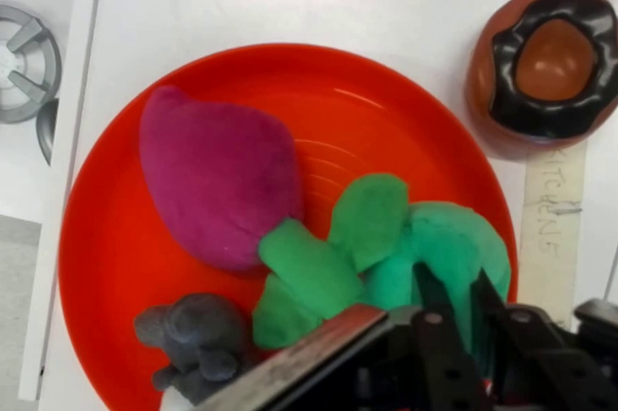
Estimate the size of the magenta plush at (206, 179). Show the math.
True size ≈ 6.4 cm
Edges: (141, 162), (302, 206)
Size in pixels = √((302 - 141)² + (206 - 162)²) = 167 px
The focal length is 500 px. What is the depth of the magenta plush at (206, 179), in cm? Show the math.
Depth = focal length · true size / size in pixels = 500 · 6.4 / 167 = 19.2 cm
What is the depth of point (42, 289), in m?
0.22
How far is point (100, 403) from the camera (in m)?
0.23
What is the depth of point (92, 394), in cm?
23.1
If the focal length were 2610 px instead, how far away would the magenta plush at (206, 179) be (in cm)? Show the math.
Depth = focal length · true size / size in pixels = 2610 · 6.4 / 167 = 100.0 cm
